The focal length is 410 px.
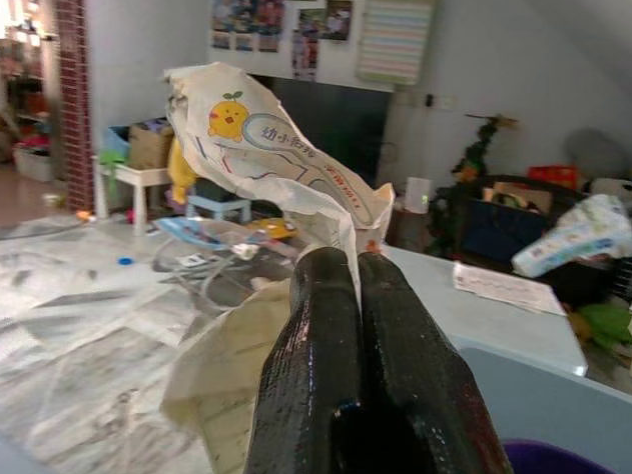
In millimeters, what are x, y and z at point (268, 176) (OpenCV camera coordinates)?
(-13, -17, 115)

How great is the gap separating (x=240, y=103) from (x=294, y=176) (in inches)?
1.41

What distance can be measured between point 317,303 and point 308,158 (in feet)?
0.226

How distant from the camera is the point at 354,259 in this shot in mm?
87

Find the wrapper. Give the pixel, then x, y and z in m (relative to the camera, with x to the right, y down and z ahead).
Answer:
(275, 158), at (-0.012, -0.024, 0.123)

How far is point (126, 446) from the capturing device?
1104mm

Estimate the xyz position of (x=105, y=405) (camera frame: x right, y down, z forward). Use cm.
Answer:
(-62.8, 50.4, 121.5)

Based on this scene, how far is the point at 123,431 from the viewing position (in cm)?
114.5

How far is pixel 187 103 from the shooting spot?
5.37 inches

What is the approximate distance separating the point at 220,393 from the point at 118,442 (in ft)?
4.060

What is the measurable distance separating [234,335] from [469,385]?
0.248 feet

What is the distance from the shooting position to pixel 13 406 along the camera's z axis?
3.830 feet

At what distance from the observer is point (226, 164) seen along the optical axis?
0.395 feet

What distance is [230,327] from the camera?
123 mm

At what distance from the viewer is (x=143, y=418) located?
47.01 inches
